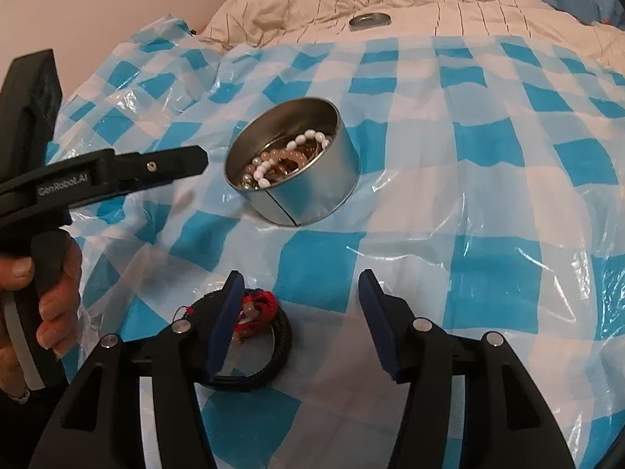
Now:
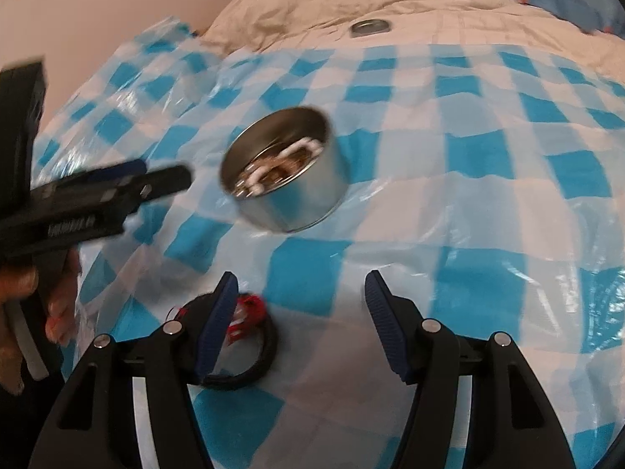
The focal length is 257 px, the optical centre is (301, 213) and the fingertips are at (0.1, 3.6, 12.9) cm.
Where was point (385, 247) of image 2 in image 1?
[400, 238]
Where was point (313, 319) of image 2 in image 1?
[328, 315]
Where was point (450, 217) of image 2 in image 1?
[464, 205]
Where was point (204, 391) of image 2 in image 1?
[217, 393]
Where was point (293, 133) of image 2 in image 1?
[299, 125]
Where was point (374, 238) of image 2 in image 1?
[388, 229]
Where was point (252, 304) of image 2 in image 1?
[263, 302]
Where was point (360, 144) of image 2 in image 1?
[368, 134]
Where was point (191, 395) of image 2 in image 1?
[198, 395]
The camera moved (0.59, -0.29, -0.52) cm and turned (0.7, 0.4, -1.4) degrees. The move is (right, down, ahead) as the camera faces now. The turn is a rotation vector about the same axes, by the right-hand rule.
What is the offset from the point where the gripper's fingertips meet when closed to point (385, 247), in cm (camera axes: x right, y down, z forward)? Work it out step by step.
In image 1: (400, 238)
Lens distortion: too large to triangulate
Depth ~ 14.8 cm
Right of the camera ~ 5.0 cm
Down from the camera ~ 2.0 cm
Offset = (right, down, depth) - fingertips = (5.0, 2.0, 14.8) - (0.1, 3.6, 12.9) = (4.9, -1.6, 1.9) cm
If I closed now, would that point be between the fingertips? no
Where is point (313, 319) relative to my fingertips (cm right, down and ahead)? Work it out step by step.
In image 1: (328, 315)
Lens distortion: small
Without the rotation = (328, 315) rotated by (-0.7, -0.4, 1.4) degrees = (324, 319)
Shift in x = 324 - 313 = 11 px
Pixels from centre = 324 - 301 = 23 px
Depth = (focal length * move right - pixels from centre * move ahead) / shift = (257 * 0.59 - 23 * (-0.52)) / 11 = (151.63 - (-11.96)) / 11 = 163.59 / 11 = 14.9 cm
Right of the camera ~ 0.7 cm
Down from the camera ~ 6.5 cm
Offset = (right, down, depth) - fingertips = (0.7, 6.5, 14.9) - (0.1, 3.6, 12.9) = (0.6, 2.9, 2.0) cm
If I closed now, would that point be between the fingertips? no
